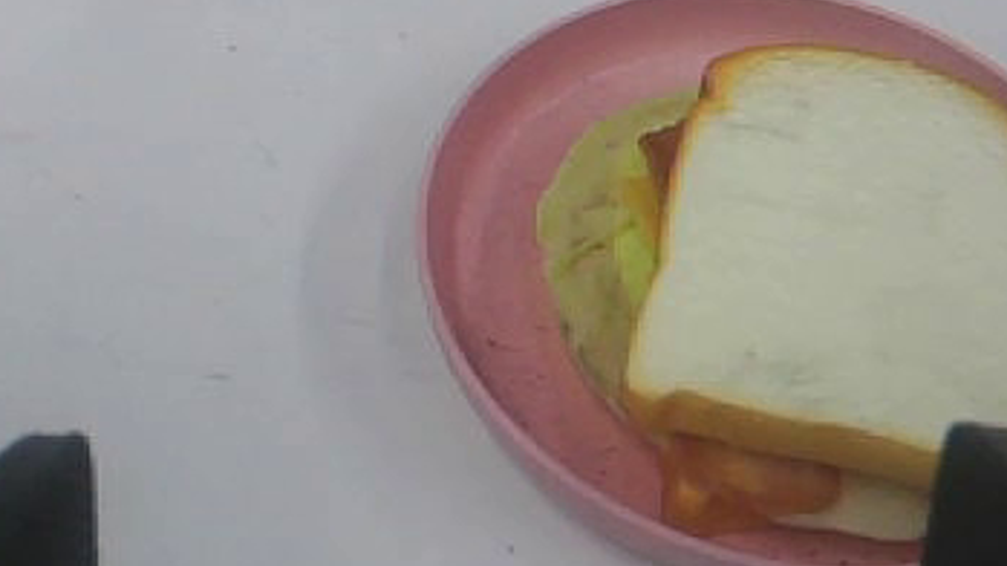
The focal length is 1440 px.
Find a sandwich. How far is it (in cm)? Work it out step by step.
Position in the image: (797, 249)
Endpoints: (742, 53), (889, 539)
Apparent size = √((889 − 742)² + (539 − 53)²) = 508 px
Actual size ≈ 14.5 cm
Depth = focal length × actual size ÷ apparent size = 1440 × 14.5 ÷ 508 = 41.1 cm
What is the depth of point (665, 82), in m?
0.48
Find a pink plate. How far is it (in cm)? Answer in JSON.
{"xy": [618, 53], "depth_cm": 48.3}
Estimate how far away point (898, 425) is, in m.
0.35
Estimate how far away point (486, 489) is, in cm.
39.3
